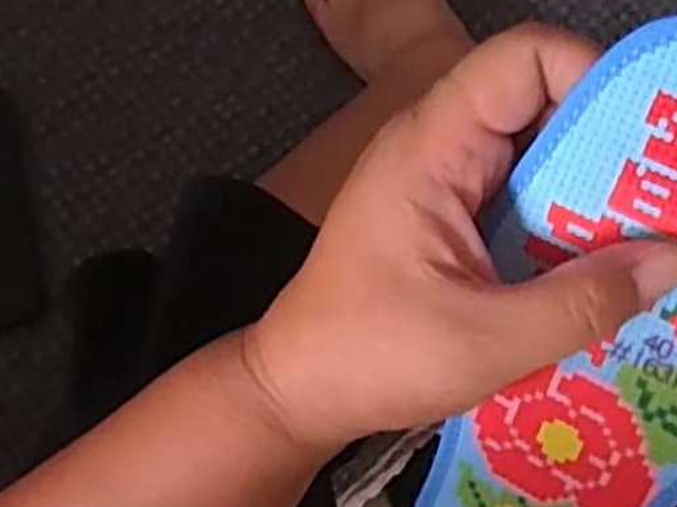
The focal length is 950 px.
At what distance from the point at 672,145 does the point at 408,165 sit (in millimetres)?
62

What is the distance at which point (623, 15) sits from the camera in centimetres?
66.4

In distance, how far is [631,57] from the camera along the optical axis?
0.703ft

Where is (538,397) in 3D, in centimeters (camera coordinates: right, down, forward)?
(5.4, 3.9, 25.3)

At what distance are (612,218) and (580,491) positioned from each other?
8.0 cm

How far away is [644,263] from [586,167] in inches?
1.09

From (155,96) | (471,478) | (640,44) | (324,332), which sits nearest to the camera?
(640,44)

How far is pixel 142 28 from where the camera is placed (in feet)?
2.197

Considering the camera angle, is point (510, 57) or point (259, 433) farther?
point (259, 433)

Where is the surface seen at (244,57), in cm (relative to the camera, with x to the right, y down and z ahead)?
(-6.5, -13.7, 66.7)

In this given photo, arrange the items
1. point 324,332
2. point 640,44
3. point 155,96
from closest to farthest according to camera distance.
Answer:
point 640,44, point 324,332, point 155,96

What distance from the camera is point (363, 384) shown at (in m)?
0.232

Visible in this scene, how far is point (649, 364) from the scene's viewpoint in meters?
0.234

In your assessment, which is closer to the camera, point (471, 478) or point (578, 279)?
point (578, 279)

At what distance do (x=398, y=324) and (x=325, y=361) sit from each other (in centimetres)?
2.5

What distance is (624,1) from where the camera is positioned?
664mm

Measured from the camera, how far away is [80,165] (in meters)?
0.630

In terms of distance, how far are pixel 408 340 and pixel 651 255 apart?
60 millimetres

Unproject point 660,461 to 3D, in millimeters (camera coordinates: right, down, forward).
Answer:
(84, 54, 240)

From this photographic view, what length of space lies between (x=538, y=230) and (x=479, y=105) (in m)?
0.036

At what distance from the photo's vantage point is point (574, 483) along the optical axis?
0.844ft

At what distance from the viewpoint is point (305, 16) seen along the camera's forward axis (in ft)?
2.214

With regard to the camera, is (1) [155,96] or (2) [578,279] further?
(1) [155,96]
